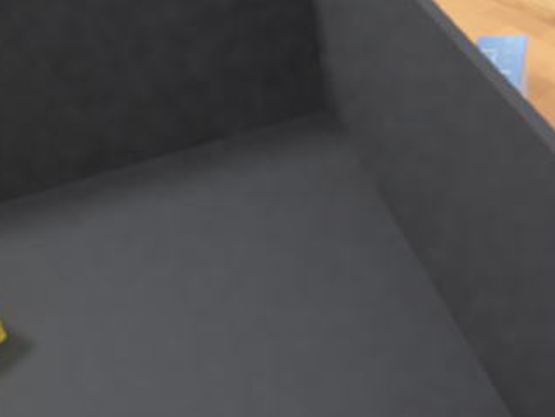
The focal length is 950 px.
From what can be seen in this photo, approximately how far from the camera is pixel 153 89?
588 mm

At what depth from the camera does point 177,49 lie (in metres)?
0.576

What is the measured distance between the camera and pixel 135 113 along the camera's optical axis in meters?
0.595

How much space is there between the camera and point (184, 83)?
1.940 feet

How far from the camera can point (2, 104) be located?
568 mm

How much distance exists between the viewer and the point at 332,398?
0.445m

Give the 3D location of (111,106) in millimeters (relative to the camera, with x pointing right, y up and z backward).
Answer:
(-103, 63, -587)

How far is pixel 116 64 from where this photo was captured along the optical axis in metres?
0.572

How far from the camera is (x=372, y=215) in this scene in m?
0.540

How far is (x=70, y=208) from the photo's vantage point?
0.591 meters
